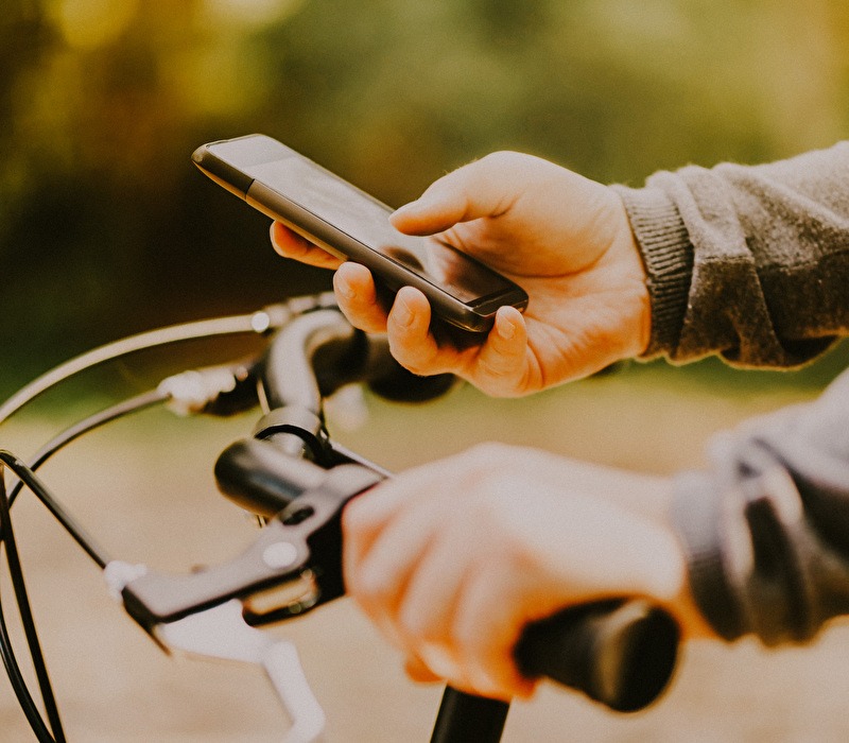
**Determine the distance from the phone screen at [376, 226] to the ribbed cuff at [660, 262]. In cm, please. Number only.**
13.9

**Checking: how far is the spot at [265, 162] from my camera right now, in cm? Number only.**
40.8

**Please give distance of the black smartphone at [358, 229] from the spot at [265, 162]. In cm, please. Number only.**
3.8

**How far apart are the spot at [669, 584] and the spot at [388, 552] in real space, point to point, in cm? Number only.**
5.8

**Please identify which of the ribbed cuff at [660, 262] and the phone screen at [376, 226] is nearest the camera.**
phone screen

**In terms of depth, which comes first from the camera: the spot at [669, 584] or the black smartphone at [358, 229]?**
spot at [669, 584]

